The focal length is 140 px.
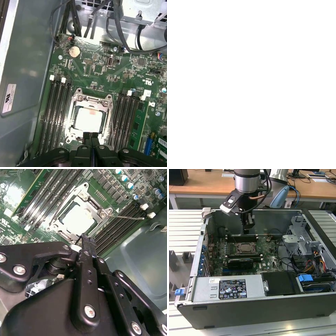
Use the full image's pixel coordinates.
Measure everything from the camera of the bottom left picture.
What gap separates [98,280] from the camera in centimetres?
10.7

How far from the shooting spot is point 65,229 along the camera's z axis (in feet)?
0.771

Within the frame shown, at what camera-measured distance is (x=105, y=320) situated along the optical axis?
0.071 metres

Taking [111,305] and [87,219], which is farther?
[87,219]

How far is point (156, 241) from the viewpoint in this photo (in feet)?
0.686

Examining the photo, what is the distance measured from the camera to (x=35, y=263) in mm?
84

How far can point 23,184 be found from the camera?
0.199m

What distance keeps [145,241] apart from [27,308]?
0.707 ft

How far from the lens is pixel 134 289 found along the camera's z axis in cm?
10.7

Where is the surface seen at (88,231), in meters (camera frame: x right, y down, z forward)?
(0.008, -0.037, 0.241)

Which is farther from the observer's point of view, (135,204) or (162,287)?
(135,204)

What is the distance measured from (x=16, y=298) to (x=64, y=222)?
0.178m

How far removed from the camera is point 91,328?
0.059m

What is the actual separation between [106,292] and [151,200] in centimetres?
19.6

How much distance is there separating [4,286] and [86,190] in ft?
0.613

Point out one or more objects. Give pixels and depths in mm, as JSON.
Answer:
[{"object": "thin grey metal cpu cover", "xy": [98, 205], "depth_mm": 217}, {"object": "pale silver-grey square cpu", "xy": [78, 217], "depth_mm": 225}]

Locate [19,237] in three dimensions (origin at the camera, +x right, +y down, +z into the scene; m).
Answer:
(-0.118, -0.027, 0.246)

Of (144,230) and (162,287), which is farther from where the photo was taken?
(144,230)
